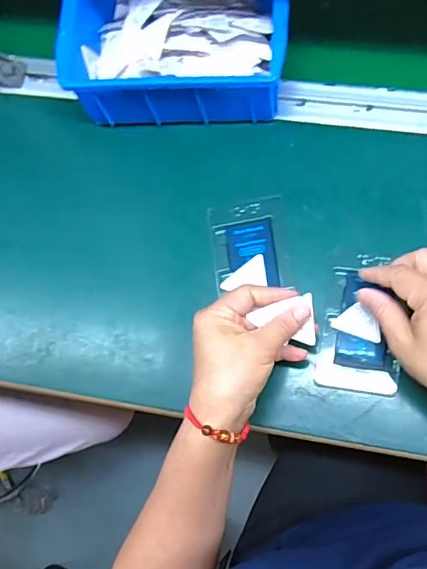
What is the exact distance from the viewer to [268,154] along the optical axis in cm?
50.0

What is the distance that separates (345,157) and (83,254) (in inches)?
10.83

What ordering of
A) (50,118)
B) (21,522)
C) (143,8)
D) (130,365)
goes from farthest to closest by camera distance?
(21,522), (50,118), (143,8), (130,365)

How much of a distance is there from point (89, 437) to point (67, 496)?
0.440 m

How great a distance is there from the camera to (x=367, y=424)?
40.6 centimetres

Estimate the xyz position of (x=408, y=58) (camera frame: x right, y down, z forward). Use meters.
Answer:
(0.197, -0.223, 0.512)

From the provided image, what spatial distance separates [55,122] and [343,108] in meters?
0.301

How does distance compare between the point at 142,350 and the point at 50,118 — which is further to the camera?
the point at 50,118

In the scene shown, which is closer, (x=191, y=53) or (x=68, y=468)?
(x=191, y=53)

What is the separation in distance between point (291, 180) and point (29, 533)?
1.061 meters

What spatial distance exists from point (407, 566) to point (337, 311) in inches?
8.94

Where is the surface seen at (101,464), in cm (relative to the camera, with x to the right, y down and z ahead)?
(-27.9, 45.3, 120.6)

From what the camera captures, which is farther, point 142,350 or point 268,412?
point 142,350

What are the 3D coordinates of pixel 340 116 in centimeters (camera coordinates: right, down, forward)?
(12.6, -16.2, 50.1)

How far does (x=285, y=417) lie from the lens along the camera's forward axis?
0.424 metres

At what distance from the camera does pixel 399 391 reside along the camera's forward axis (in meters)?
0.404

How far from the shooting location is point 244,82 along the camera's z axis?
0.451 m

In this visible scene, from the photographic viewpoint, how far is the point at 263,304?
0.390 meters

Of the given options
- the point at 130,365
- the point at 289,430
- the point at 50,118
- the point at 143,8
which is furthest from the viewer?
the point at 50,118

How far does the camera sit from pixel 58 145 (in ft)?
1.844

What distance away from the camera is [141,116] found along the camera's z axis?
508 mm

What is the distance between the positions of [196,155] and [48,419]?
0.495m

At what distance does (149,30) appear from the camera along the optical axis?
1.666 feet
